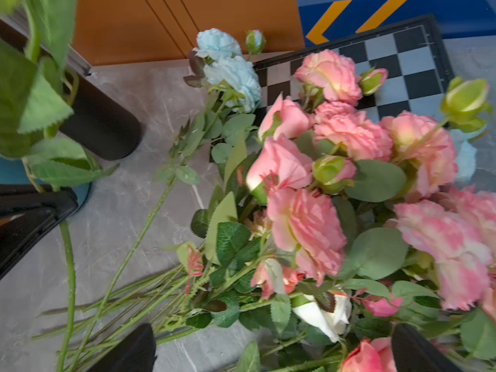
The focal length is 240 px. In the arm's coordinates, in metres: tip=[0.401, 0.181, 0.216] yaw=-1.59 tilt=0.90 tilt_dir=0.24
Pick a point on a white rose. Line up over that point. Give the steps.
White rose: at (328, 316)
Going straight down, the gripper lands at: (320, 320)
Gap right in the picture ≈ 0.007 m
Gap up in the picture ≈ 0.003 m
Picture right, in the arm's axes = (cos(yaw), sin(yaw)) = (cos(-1.59), sin(-1.59)) = (-0.019, -1.000)
Picture up, in the arm's axes = (-sin(yaw), cos(yaw)) = (1.000, -0.019)
Move = gap right * picture right + gap up * picture up = 0.007 * (-0.019, -1.000) + 0.003 * (1.000, -0.019) = (0.003, -0.007) m
Target = tip + move = (0.401, 0.181) + (0.003, -0.007) = (0.404, 0.174) m
Length of the move = sqrt(0.003^2 + (-0.007)^2) = 0.008 m
Already lined up (within 0.02 m)? 0.008 < 0.02, so yes
